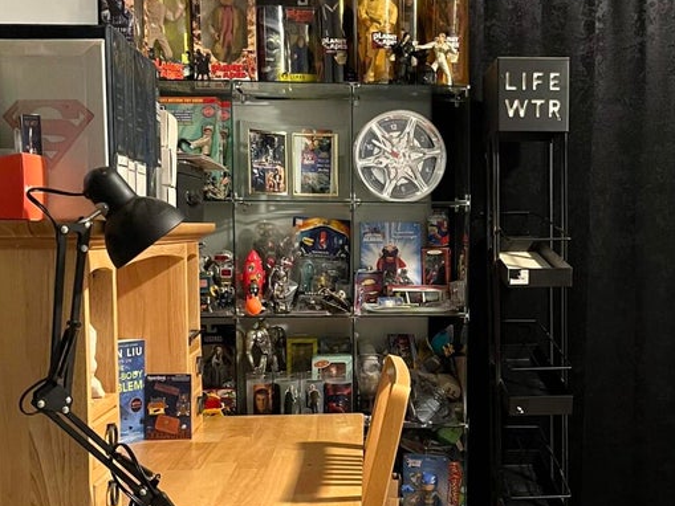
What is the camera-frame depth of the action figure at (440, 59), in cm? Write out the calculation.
Opposite edges: (443, 32), (443, 86)
True size parallel to the image plane ≈ 15.1 cm
Size in the image = 86 - 32 = 54 px
Focal length ≈ 1020 px
Depth = focal length × true size / size in the image = 1020 × 15.1 / 54 = 285.2 cm
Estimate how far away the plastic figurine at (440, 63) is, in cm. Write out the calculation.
Opposite edges: (443, 32), (443, 86)
True size parallel to the image plane ≈ 15.0 cm
Size in the image = 86 - 32 = 54 px
Depth = focal length × true size / size in the image = 1020 × 15.0 / 54 = 283.3 cm
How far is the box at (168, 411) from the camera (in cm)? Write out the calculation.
Opposite edges: (168, 374), (168, 440)
True size parallel to the image plane ≈ 15.6 cm
Size in the image = 440 - 374 = 66 px
Depth = focal length × true size / size in the image = 1020 × 15.6 / 66 = 241.1 cm
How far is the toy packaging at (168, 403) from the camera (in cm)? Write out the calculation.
Opposite edges: (168, 374), (168, 440)
True size parallel to the image plane ≈ 15.6 cm
Size in the image = 440 - 374 = 66 px
Depth = focal length × true size / size in the image = 1020 × 15.6 / 66 = 241.1 cm
